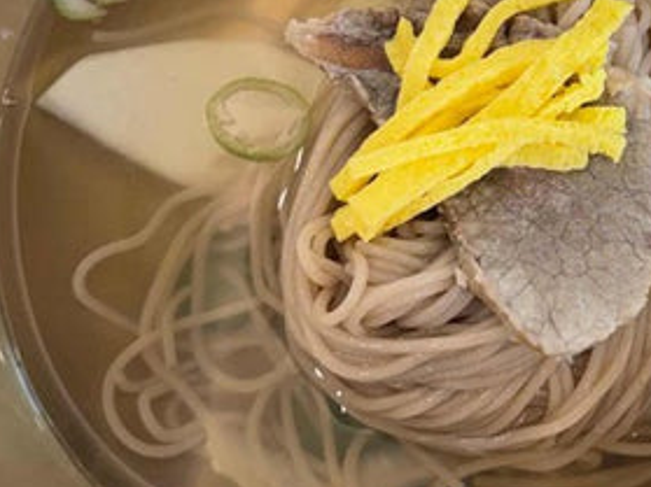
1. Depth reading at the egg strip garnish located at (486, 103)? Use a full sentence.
The egg strip garnish located at (486, 103) is at a depth of 15.3 inches.
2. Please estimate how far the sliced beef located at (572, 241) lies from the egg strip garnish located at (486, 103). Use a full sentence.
Going straight from the sliced beef located at (572, 241) to the egg strip garnish located at (486, 103) covers 1.2 inches.
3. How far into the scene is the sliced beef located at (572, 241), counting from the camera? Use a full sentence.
The estimated depth of the sliced beef located at (572, 241) from the camera is 15.5 inches.
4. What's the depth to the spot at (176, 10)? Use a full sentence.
The spot at (176, 10) has a depth from the camera of 17.0 inches.
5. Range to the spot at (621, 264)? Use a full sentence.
Seen from the camera, the spot at (621, 264) lies at a depth of 15.4 inches.
